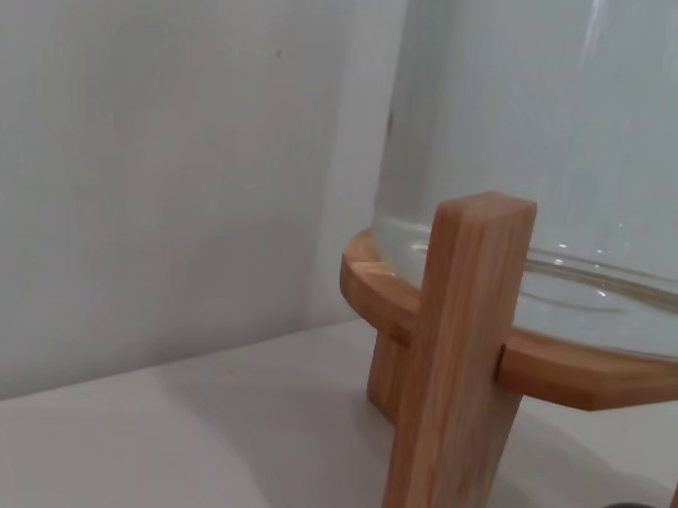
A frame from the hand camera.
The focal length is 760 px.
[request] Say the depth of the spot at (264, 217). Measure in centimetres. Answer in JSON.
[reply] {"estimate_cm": 44}
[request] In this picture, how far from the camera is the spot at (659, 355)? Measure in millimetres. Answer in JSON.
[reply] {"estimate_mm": 223}
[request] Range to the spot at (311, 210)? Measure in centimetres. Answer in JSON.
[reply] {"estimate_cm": 46}
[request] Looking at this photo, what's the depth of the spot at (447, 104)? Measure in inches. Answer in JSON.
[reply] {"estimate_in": 10}
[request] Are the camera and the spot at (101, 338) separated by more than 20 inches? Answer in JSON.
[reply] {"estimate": false}
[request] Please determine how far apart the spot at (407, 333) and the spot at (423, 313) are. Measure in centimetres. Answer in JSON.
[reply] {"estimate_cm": 3}
